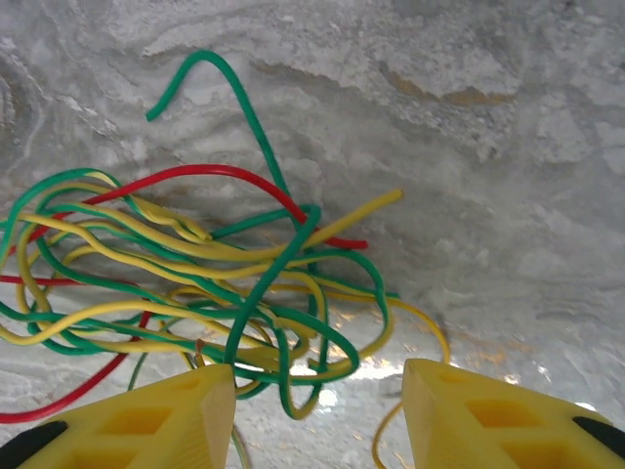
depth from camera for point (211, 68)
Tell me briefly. Maybe 12.6 cm.
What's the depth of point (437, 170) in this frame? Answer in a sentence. The depth is 11.6 cm.
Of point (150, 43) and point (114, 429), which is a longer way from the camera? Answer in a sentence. Point (150, 43) sits farther back.
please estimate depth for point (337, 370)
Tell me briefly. 11.1 cm.
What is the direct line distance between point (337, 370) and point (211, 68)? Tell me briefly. 10.4 cm
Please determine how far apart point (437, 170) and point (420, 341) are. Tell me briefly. Around 5.5 cm, point to point.
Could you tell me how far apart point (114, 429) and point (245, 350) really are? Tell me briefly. Roughly 5.1 cm in a straight line.
